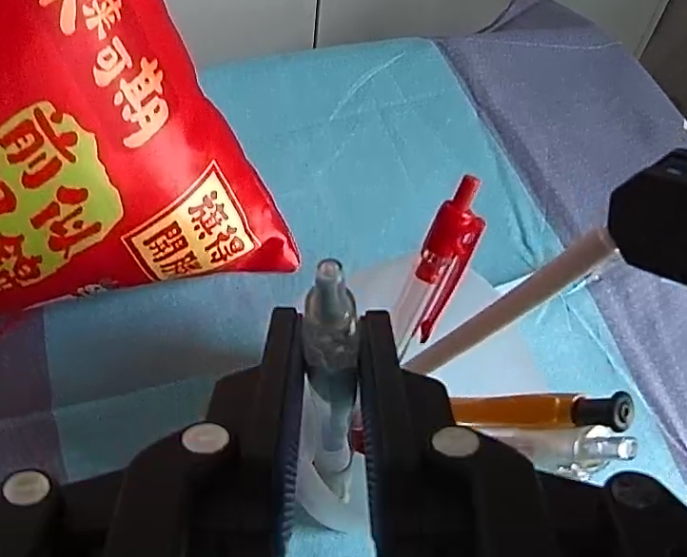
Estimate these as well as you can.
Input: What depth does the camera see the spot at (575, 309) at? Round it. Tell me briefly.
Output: Somewhere near 27 cm.
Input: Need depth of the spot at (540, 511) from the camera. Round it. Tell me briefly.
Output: 7 cm, roughly.
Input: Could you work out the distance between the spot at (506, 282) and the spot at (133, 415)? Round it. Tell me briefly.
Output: Roughly 18 cm in a straight line.
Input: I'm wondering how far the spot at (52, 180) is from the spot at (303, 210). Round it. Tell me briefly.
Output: ~14 cm
